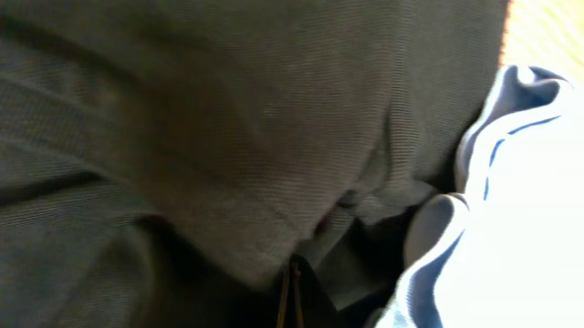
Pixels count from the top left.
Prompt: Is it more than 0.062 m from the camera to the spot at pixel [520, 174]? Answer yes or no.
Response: yes

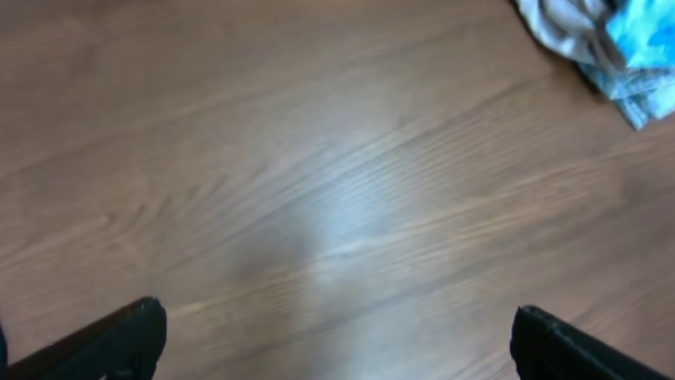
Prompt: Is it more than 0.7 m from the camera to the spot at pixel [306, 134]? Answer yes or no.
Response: no

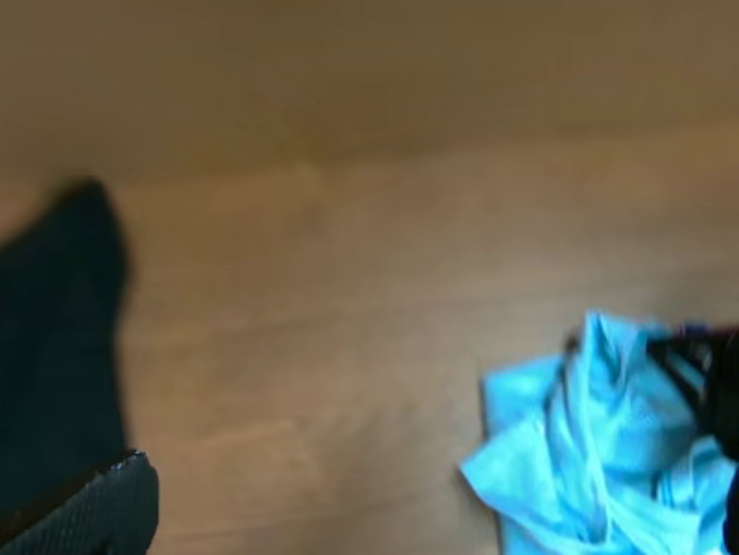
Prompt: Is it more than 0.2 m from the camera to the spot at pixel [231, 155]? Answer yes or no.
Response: yes

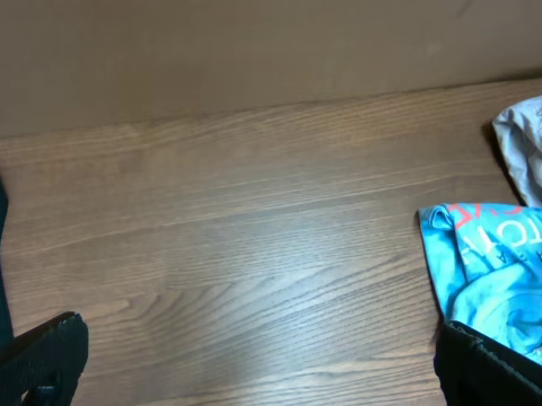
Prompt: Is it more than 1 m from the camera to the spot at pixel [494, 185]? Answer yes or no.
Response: no

